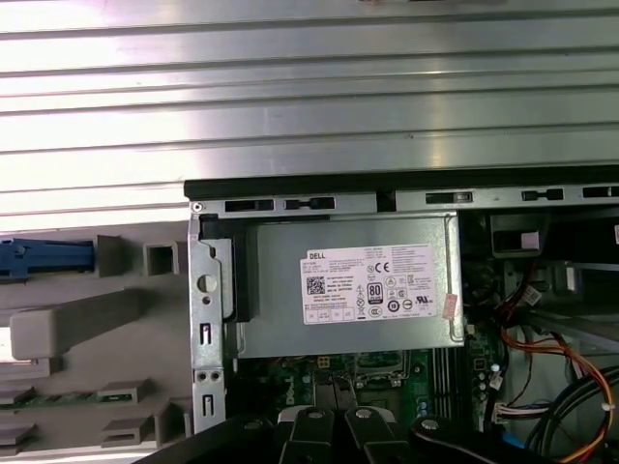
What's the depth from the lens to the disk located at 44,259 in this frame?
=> 26.9cm
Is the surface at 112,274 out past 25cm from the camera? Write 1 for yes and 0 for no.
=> 1
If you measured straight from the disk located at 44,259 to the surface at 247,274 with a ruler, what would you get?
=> 16.5cm
